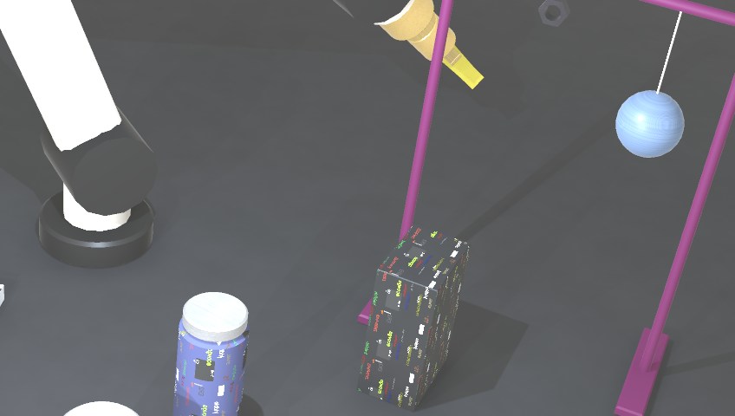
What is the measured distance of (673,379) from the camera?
1383 millimetres

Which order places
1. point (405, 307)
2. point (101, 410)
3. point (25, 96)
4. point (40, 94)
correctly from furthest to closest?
1. point (25, 96)
2. point (40, 94)
3. point (405, 307)
4. point (101, 410)

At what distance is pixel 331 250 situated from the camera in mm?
1507

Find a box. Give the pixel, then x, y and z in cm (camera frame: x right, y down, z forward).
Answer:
(412,316), at (4.4, 10.7, 122.1)

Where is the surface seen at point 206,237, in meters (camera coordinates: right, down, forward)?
(-0.194, 0.035, 1.494)

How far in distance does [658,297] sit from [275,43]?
776 millimetres

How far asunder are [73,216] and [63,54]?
8.55 inches

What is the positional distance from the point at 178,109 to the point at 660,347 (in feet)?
2.465

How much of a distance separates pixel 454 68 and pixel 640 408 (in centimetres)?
51.2

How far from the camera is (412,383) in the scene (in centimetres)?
125.9

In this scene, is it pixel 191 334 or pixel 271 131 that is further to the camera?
pixel 271 131

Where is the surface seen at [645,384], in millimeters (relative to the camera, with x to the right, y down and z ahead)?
(302, 192, 1349)

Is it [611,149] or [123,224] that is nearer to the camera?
[123,224]

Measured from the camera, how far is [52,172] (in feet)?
5.149

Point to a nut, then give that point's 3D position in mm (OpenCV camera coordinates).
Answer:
[550, 18], at (180, -186, 1217)

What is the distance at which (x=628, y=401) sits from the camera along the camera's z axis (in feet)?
4.331

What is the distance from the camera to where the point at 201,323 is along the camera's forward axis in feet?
3.642

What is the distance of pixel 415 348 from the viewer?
123.7 cm

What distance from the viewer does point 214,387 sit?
1.138 metres
